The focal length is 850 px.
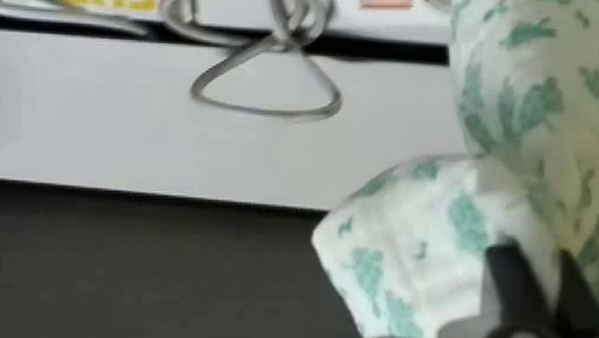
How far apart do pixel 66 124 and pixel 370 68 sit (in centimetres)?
26.8

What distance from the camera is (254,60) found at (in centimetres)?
65.6

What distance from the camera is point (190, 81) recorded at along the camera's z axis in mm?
685

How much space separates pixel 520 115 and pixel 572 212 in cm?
2.4

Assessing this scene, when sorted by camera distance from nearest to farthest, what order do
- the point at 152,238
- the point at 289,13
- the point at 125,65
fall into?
1. the point at 289,13
2. the point at 125,65
3. the point at 152,238

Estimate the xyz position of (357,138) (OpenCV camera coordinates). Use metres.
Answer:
(0.048, -0.025, 0.690)

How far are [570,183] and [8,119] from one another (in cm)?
64.9

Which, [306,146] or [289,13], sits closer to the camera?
[289,13]

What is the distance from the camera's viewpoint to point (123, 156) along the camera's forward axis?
75.1 cm

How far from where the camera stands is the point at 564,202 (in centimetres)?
17.3

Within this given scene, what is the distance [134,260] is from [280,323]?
0.144 metres

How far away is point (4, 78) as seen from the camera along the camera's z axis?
72.1 cm

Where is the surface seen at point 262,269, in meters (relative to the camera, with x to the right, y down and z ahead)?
(-0.031, 0.086, 0.732)

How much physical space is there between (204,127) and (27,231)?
0.191 metres

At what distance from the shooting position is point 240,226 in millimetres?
764

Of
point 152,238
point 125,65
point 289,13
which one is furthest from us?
point 152,238

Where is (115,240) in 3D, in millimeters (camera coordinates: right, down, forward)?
(-159, 63, 761)

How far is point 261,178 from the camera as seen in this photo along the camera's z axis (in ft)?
2.427

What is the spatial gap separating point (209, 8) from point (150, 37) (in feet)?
0.195

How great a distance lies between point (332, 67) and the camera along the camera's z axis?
64.9 centimetres

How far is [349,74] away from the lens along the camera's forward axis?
25.61 inches

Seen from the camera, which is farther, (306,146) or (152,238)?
(152,238)
